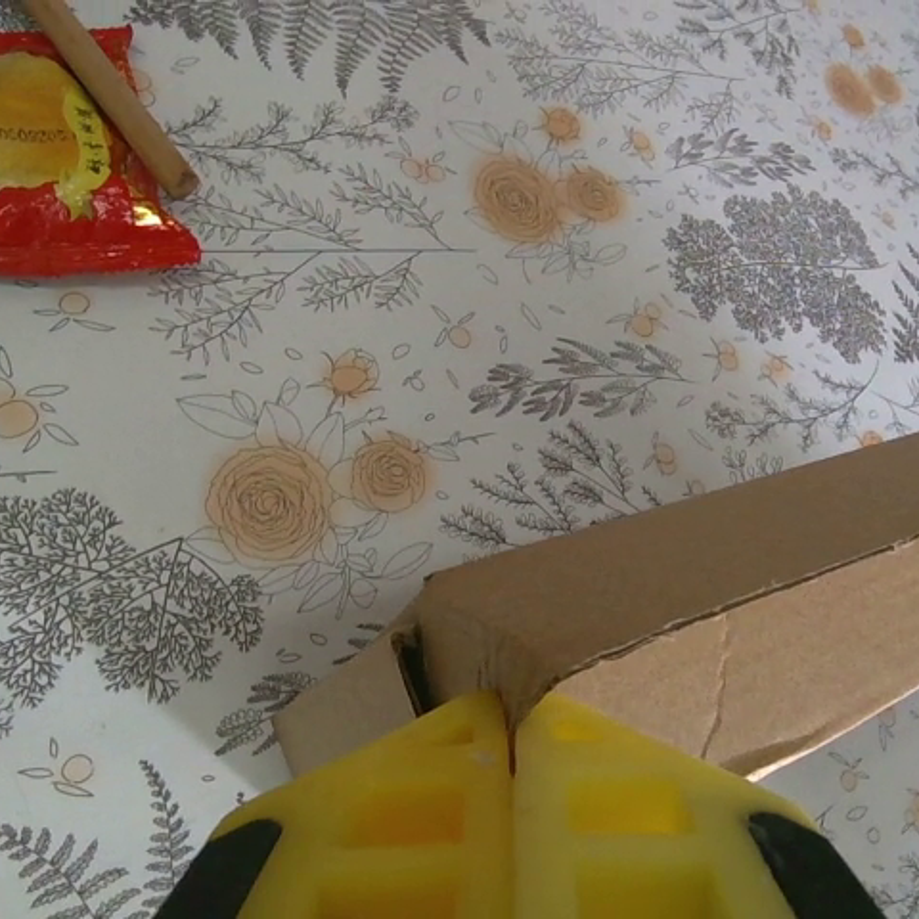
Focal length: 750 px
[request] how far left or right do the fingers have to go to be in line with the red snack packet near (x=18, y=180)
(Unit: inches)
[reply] left 6
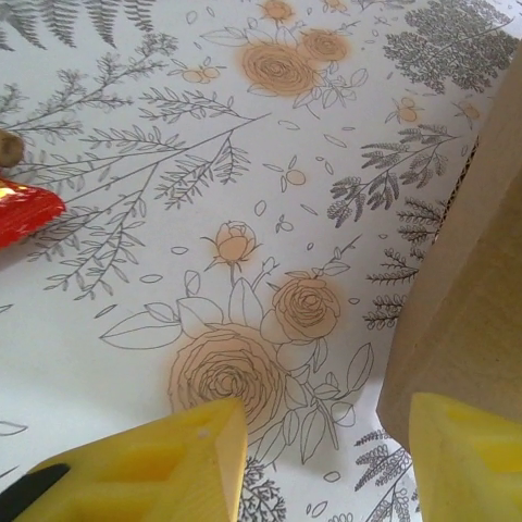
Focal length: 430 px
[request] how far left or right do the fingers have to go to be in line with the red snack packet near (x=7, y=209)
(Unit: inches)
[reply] left 4
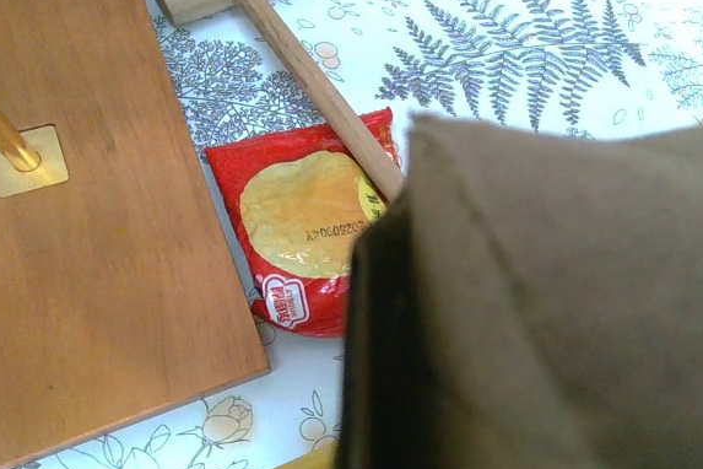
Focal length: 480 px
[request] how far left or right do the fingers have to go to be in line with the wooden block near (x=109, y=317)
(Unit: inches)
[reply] left 4
